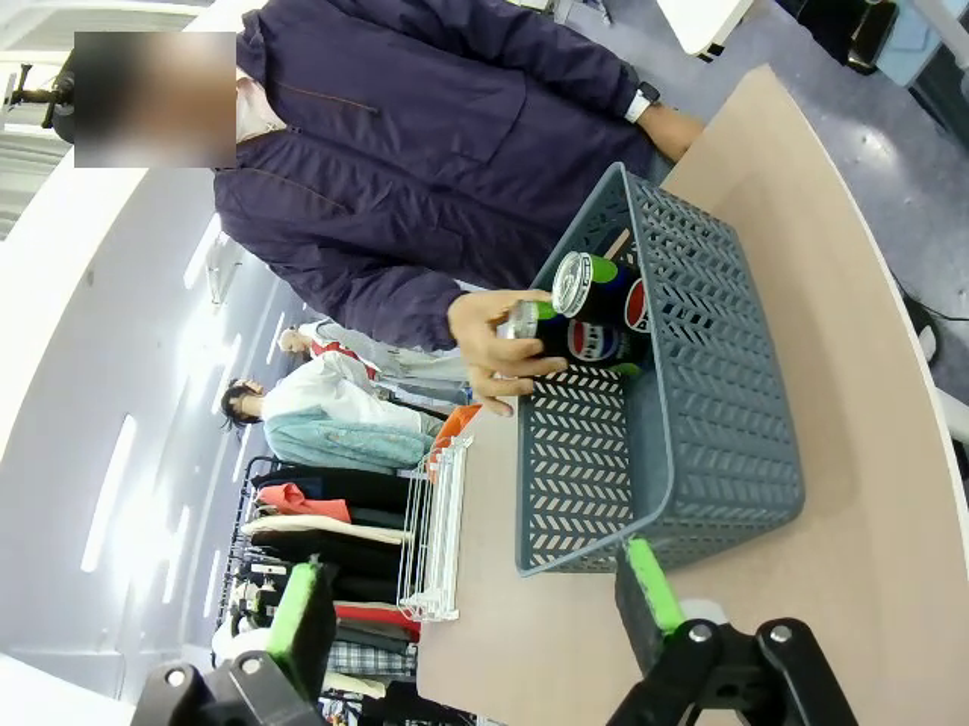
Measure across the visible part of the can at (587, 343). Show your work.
Real span: about 14.7 cm
Opposite edges: (508, 316), (642, 362)
Span in the image = sqrt((642 - 508)^2 + (362 - 316)^2) = 142 px
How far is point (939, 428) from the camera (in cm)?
22.8
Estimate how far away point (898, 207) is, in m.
1.014
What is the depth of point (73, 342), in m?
2.387
